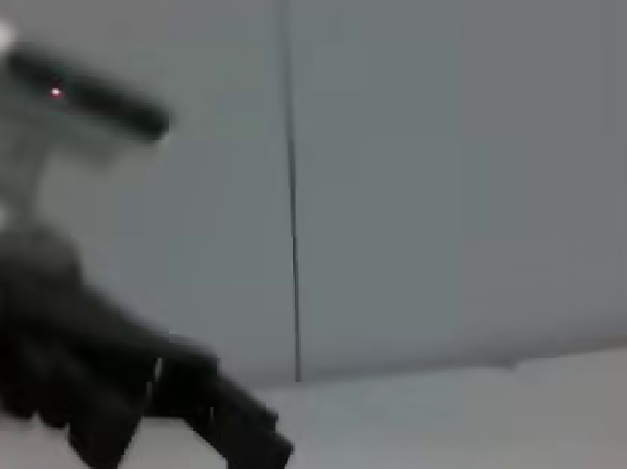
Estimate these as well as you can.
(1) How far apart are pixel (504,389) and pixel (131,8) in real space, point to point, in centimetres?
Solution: 45.6 cm
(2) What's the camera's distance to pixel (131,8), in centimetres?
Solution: 77.5 cm
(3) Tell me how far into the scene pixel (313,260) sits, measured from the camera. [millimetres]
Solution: 856 mm
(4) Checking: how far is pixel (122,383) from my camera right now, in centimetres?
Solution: 42.0 cm
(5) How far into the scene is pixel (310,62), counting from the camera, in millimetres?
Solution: 835 mm
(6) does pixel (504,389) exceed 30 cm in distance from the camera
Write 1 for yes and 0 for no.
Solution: 1
